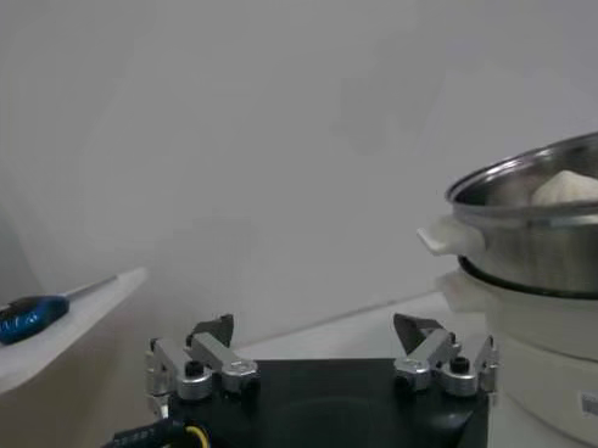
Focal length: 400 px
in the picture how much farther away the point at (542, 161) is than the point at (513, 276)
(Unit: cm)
16.0 centimeters
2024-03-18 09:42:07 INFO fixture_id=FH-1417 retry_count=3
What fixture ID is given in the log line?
FH-1417
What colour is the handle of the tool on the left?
Blue and black
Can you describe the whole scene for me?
A two-fingered gripper points towards a plain wall and a pale surface. On the right is an open metal pot or steamer on a white base, with a pale bun-like item inside. On the left, a tool with a thin metal shaft rests on a white surface.
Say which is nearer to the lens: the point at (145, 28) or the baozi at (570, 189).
the baozi at (570, 189)
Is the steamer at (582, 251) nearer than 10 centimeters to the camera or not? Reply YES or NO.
NO
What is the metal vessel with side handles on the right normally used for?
It is normally used for cooking or steaming food.
